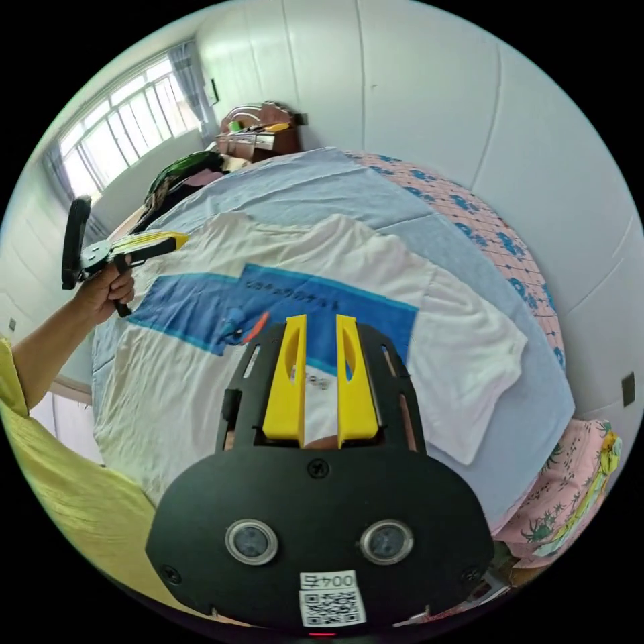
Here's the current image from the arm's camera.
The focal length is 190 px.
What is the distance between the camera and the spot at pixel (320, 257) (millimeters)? Looks like 311 mm.
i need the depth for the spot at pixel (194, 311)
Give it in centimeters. That's 28.6 cm.
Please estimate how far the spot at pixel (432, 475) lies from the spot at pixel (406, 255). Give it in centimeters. Around 32.5 cm, point to point.
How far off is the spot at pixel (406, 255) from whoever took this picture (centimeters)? Approximately 29.2 cm.
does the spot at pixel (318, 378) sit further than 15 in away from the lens no
